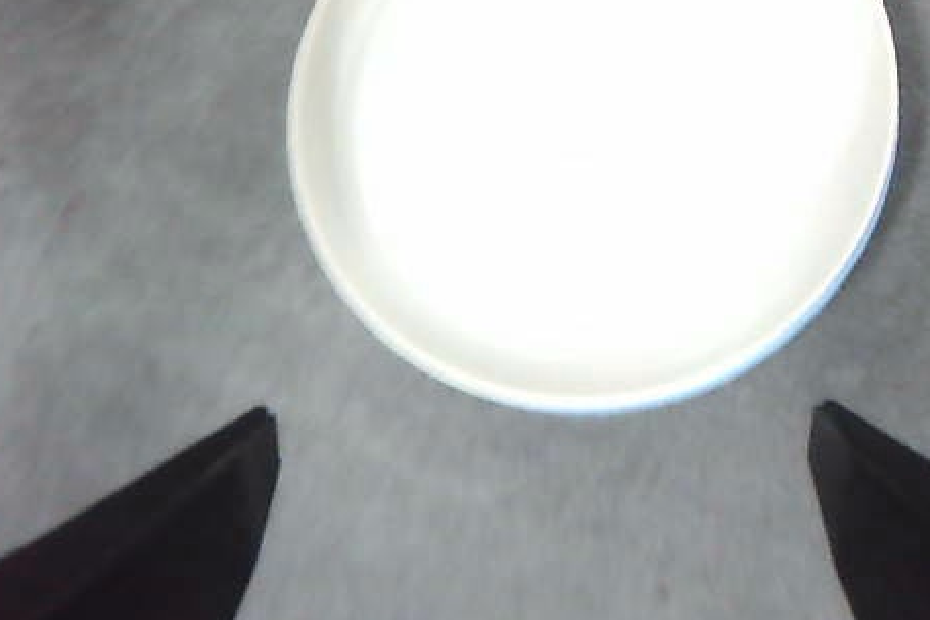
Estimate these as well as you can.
Tell me the gap between the fingertips and the white plate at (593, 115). In centimetres, please.
Answer: 22.1 cm.
